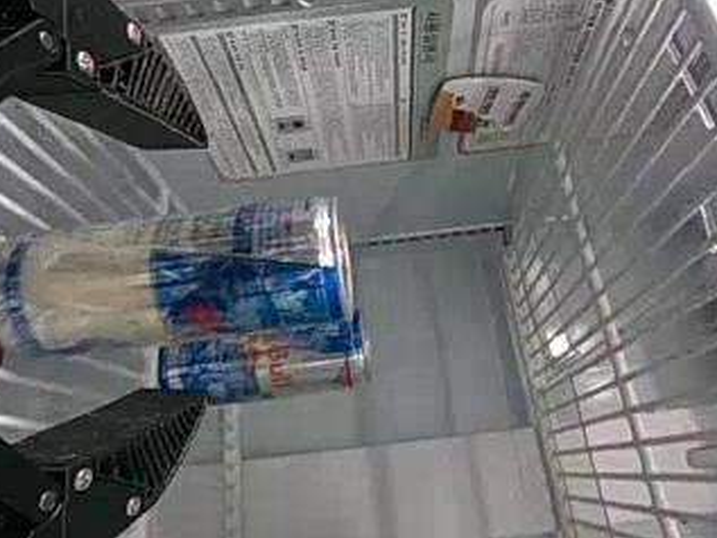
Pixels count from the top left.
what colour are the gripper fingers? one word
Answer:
black
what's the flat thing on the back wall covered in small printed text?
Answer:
an instruction label
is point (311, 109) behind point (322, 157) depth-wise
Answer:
no
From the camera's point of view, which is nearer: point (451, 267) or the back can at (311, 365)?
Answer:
back can at (311, 365)
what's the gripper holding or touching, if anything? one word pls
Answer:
cans
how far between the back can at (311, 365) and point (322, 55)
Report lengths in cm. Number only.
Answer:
18.2
